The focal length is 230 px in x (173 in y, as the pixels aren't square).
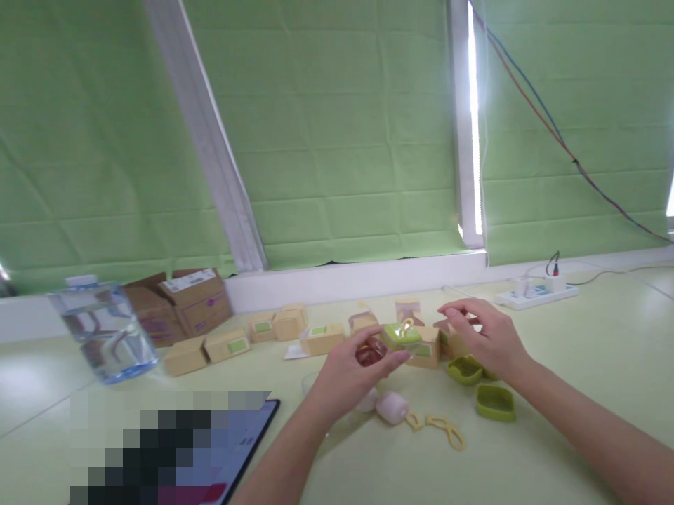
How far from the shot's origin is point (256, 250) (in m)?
0.841

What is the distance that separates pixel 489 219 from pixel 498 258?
0.174 metres

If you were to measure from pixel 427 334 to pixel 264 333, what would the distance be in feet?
1.228

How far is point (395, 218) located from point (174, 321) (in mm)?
706

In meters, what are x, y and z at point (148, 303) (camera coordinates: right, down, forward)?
(-0.405, 0.153, 0.614)

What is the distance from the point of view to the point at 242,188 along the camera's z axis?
81.2cm

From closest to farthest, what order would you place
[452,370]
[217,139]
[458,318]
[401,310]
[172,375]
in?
[458,318]
[452,370]
[401,310]
[172,375]
[217,139]

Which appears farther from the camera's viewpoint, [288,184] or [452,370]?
[288,184]

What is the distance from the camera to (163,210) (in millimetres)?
915

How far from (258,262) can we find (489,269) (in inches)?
30.67

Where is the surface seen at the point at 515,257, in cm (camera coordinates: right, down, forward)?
(59.3, 2.2, 65.4)

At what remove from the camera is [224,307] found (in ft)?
2.531

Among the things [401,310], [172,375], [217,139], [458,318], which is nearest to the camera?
[458,318]

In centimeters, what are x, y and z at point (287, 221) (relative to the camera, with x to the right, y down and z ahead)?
(-16.4, -14.2, 85.9)

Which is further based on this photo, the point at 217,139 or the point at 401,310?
the point at 217,139

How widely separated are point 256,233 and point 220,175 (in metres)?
0.247

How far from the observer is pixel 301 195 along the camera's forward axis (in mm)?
825

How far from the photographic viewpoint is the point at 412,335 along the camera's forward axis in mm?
274

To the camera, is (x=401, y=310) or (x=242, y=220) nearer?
(x=401, y=310)

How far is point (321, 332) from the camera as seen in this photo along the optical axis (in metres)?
0.469

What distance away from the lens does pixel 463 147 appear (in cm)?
68.9

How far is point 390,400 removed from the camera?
0.279 m

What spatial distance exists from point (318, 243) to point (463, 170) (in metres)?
0.608
